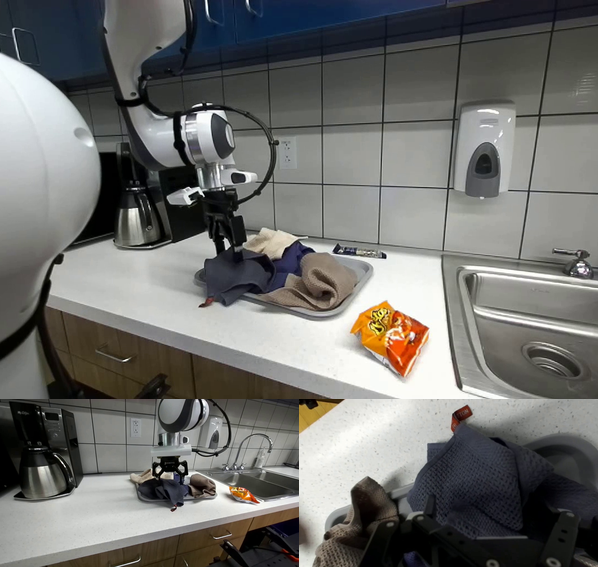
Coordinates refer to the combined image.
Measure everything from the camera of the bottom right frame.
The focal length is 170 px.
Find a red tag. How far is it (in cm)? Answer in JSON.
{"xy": [463, 413], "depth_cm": 20.7}
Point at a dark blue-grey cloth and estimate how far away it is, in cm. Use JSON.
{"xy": [474, 475], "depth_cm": 16.2}
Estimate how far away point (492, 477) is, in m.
0.152
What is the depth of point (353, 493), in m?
0.211
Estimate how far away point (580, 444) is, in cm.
18.9
